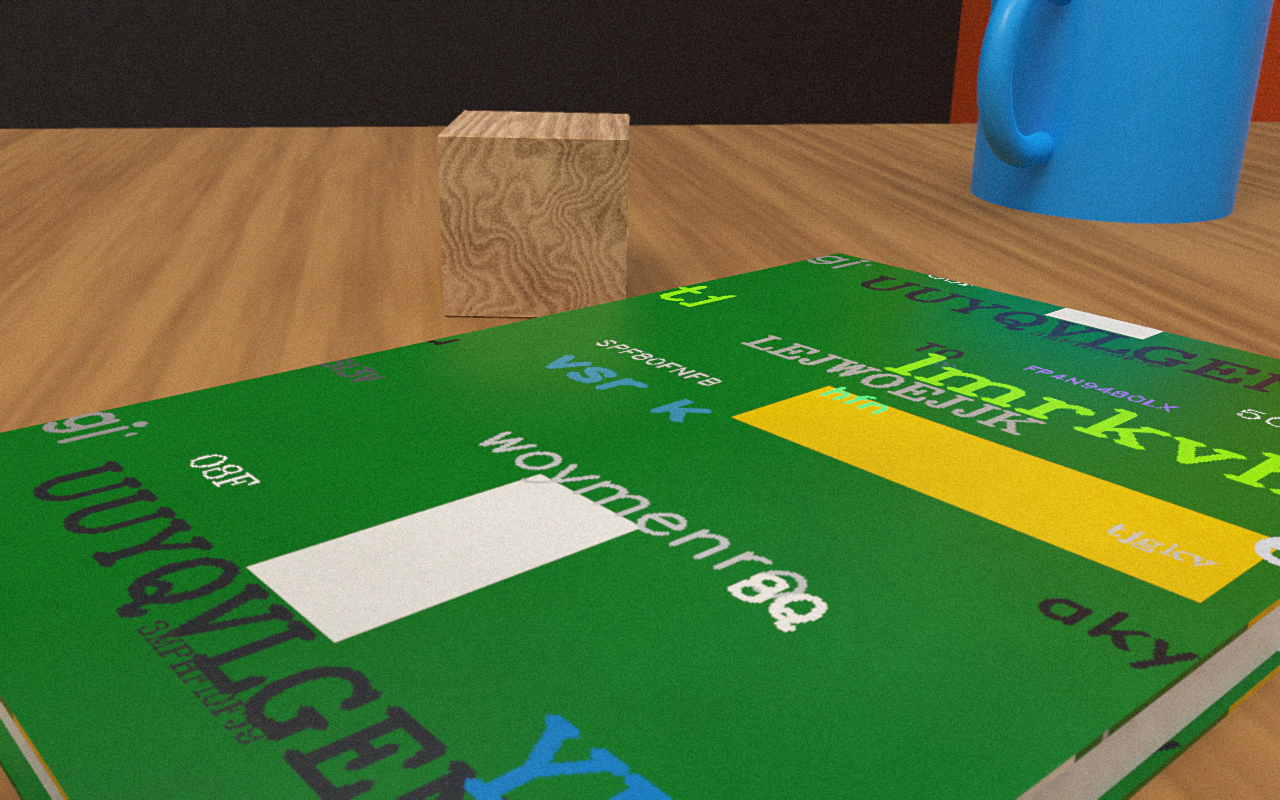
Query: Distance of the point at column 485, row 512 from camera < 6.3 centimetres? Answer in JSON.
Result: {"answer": false}
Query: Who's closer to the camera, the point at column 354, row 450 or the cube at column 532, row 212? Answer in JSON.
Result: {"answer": "point at column 354, row 450"}
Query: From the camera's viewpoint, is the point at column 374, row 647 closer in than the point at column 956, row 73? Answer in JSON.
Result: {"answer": true}
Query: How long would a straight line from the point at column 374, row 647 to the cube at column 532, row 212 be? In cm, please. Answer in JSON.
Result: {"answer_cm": 16}
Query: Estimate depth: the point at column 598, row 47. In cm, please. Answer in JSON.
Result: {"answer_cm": 302}
